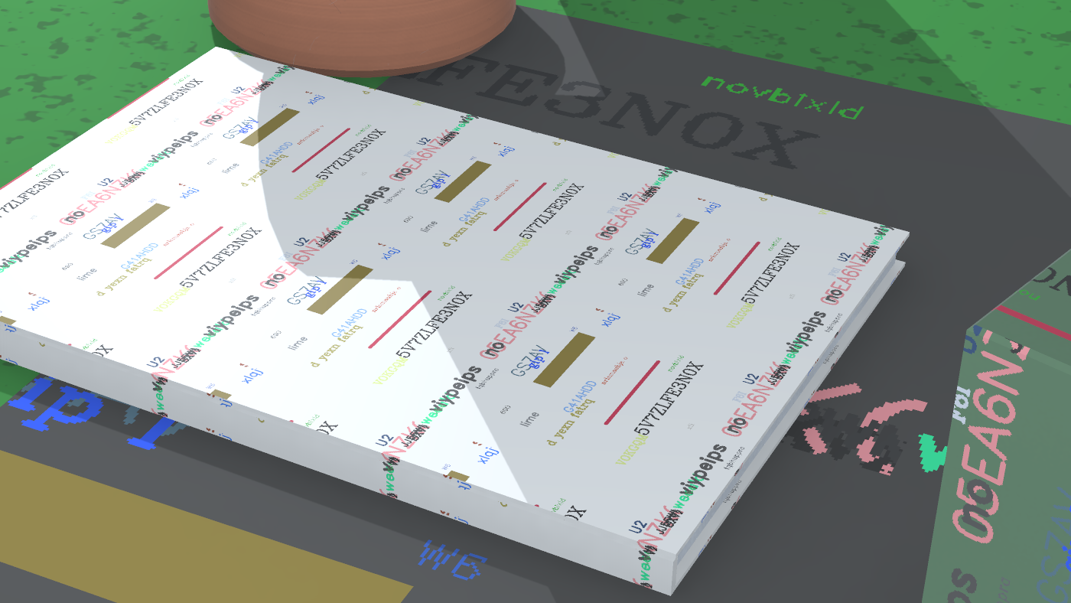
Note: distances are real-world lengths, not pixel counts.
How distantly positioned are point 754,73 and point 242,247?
0.543 feet

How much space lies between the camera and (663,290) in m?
0.442

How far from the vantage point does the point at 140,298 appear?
17.13 inches

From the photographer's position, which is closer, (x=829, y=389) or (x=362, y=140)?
(x=829, y=389)

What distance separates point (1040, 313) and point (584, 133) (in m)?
0.248

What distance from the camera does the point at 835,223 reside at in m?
0.468

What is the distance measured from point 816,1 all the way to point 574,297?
0.190 m

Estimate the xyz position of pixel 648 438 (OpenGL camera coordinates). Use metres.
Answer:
(0.022, -0.027, -0.397)

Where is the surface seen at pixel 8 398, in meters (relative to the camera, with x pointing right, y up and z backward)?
(-0.108, -0.020, -0.420)

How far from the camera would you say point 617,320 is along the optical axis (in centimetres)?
43.2

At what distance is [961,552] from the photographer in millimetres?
299

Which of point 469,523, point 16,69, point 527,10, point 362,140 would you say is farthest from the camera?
point 527,10

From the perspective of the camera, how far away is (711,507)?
0.381 metres

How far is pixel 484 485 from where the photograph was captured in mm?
384

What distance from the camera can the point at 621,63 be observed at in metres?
0.555

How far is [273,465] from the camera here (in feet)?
1.320

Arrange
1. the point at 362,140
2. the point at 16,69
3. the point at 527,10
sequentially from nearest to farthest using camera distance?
1. the point at 362,140
2. the point at 16,69
3. the point at 527,10

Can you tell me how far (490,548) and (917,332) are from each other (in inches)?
4.68

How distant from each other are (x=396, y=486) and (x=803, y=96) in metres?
0.198

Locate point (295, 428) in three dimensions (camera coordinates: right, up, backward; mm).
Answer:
(-47, -25, -399)

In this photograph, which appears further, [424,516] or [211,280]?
[211,280]

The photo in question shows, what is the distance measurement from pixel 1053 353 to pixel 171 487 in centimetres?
18.7
